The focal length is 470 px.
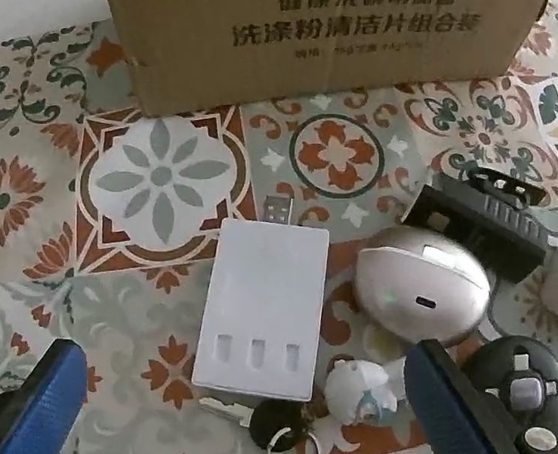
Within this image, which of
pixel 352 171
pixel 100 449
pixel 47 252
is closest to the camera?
pixel 100 449

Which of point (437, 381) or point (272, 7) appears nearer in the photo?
point (437, 381)

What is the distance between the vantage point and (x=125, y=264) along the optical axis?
21.3 cm

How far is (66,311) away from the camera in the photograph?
0.660ft

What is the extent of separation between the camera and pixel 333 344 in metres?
0.200

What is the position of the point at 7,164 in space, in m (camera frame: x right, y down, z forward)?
(-0.158, -0.037, 0.236)

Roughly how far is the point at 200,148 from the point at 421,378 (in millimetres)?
175

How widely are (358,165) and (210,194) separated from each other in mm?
79

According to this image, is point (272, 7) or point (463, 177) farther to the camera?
point (463, 177)

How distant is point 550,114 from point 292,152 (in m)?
0.180

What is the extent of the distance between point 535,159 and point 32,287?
289mm

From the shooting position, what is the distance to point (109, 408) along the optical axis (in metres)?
0.183

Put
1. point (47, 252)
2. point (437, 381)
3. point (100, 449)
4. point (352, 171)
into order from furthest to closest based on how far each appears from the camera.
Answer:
point (352, 171)
point (47, 252)
point (100, 449)
point (437, 381)

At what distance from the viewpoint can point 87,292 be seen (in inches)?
8.10

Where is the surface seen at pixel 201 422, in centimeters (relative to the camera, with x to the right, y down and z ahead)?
(-3.2, 8.3, 18.3)

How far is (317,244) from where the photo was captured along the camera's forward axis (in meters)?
0.202

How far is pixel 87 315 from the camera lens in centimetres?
20.1

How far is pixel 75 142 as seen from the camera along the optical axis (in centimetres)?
24.3

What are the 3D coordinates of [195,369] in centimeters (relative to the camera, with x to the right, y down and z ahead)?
(-3.3, 5.7, 17.7)

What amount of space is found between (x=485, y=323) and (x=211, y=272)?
5.26 inches

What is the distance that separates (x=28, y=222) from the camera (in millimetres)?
219

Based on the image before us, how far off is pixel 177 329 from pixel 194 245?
42mm

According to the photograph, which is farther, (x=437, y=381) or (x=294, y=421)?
(x=294, y=421)
